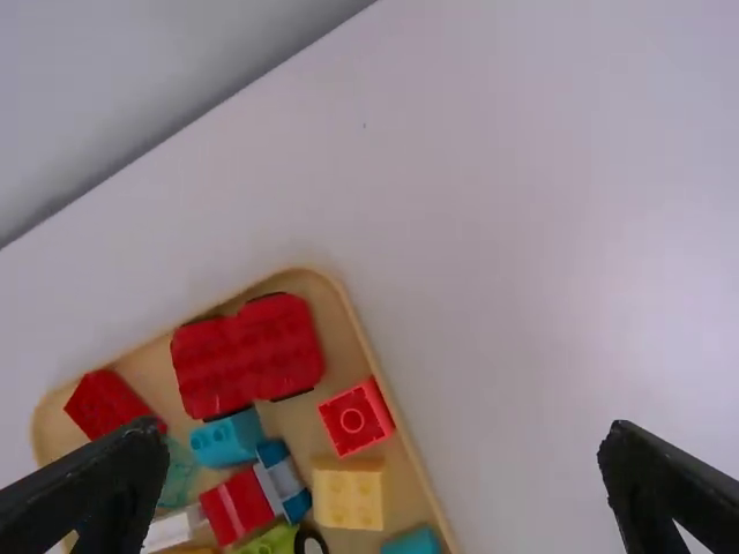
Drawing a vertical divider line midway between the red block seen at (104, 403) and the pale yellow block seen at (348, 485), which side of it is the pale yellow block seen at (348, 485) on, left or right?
right
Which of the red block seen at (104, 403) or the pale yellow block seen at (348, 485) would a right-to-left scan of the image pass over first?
the pale yellow block
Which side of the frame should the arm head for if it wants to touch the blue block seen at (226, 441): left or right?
left
